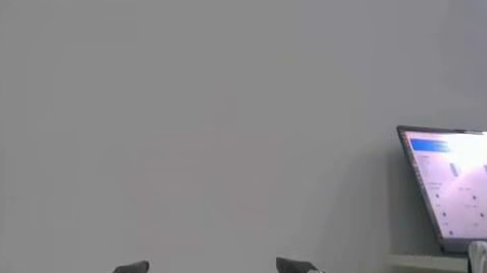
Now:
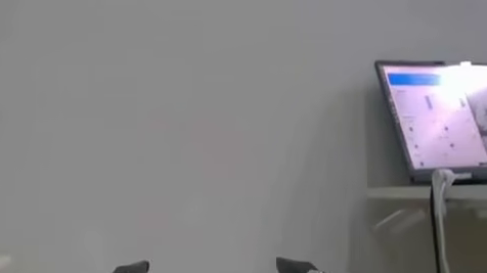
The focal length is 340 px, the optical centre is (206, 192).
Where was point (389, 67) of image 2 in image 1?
[411, 133]
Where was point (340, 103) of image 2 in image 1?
[362, 166]
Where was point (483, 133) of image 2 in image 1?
out of view
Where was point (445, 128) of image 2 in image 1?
[473, 196]
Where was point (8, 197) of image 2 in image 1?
[18, 243]
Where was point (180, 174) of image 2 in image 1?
[197, 229]
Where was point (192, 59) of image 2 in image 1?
[216, 115]
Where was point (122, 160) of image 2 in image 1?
[138, 210]
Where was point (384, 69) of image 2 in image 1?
[406, 134]
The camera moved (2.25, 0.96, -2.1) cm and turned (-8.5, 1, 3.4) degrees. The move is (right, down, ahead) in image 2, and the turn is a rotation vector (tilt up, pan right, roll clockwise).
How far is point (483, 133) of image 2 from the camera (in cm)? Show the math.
In image 1: out of view, so can't triangulate
Estimated depth ~ 66.1 cm
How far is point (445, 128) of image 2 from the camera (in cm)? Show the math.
In image 1: (473, 196)
Lens distortion: small
With the camera's turn undone = (473, 196) rotated by (8.5, -1, -3.4) degrees = (465, 130)
Parallax in x = 465 - 445 = 20 px
Pixels from centre = 465 - 206 = 259 px
Depth = (focal length * move right - pixels from centre * move ahead) / parallax = (340 * 2.25 - 259 * (-2.1)) / 20 = (765 - (-543.9)) / 20 = 1308.9 / 20 = 65.4 cm
